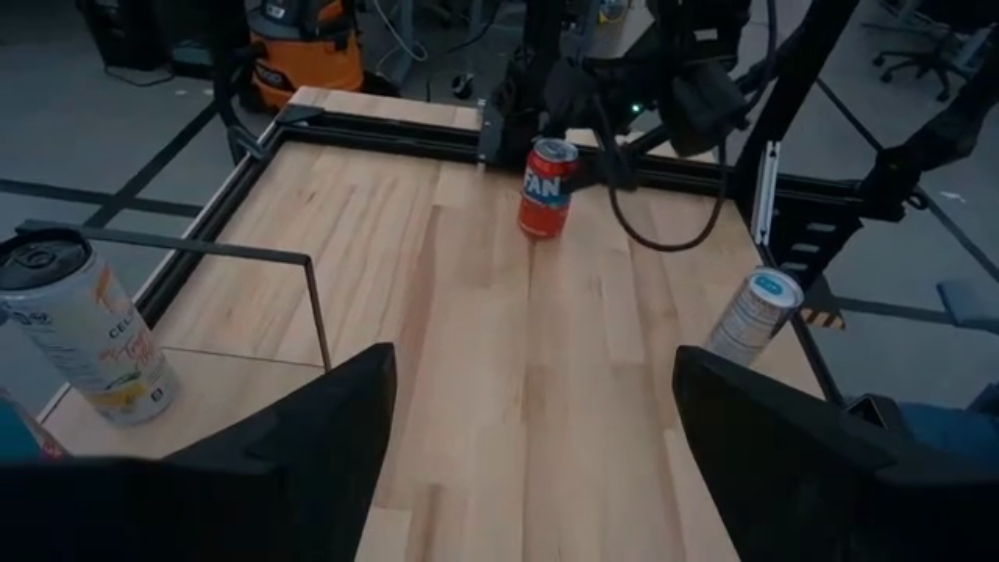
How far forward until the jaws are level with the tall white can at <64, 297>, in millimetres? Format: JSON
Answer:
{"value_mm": 181}
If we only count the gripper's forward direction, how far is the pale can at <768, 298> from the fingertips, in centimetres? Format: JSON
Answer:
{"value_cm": 33.1}
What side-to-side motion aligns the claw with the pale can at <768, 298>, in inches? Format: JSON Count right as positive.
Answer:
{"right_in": 9.1}
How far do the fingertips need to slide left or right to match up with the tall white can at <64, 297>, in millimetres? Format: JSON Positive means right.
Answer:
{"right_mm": -273}
